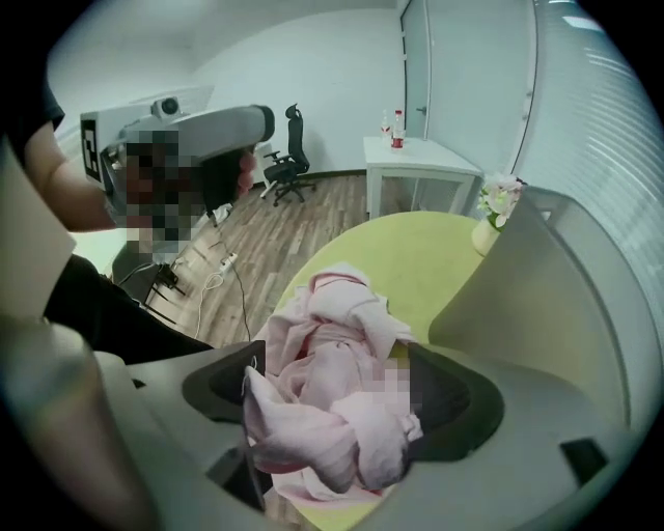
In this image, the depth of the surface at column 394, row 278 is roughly 12in.
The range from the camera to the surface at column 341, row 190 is 82in.
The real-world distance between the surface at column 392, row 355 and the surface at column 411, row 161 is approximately 32in.
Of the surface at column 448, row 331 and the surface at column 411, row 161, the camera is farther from the surface at column 411, row 161.
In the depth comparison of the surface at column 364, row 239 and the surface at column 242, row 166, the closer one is the surface at column 242, row 166.
